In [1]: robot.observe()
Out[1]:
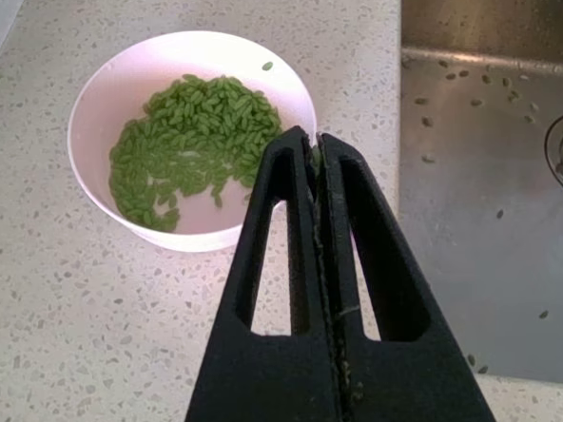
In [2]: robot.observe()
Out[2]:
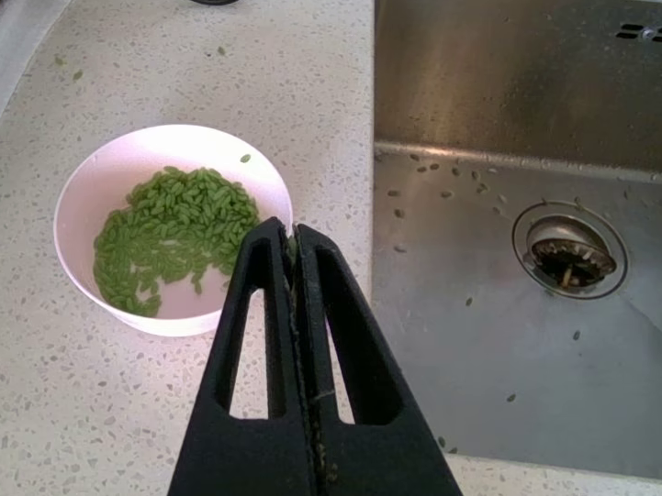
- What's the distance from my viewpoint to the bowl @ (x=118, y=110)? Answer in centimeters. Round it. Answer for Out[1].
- The bowl @ (x=118, y=110) appears at a camera distance of 32cm.
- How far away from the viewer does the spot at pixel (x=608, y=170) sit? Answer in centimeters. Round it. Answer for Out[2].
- The distance from the camera to the spot at pixel (x=608, y=170) is 70cm.
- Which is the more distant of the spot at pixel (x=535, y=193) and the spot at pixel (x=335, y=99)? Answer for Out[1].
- Of the spot at pixel (x=535, y=193) and the spot at pixel (x=335, y=99), the camera is farther from the spot at pixel (x=535, y=193).
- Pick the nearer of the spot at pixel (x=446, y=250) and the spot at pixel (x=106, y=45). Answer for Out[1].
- For the spot at pixel (x=446, y=250) versus the spot at pixel (x=106, y=45), closer to the camera is the spot at pixel (x=106, y=45).
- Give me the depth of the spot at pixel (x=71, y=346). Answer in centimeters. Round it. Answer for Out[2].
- The spot at pixel (x=71, y=346) sits 30cm from the camera.
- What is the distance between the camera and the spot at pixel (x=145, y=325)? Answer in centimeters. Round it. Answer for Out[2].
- From where the picture was taken, the spot at pixel (x=145, y=325) is about 28cm away.
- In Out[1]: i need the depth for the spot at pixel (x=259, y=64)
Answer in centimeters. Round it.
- The z-distance from the camera to the spot at pixel (x=259, y=64) is 32cm.
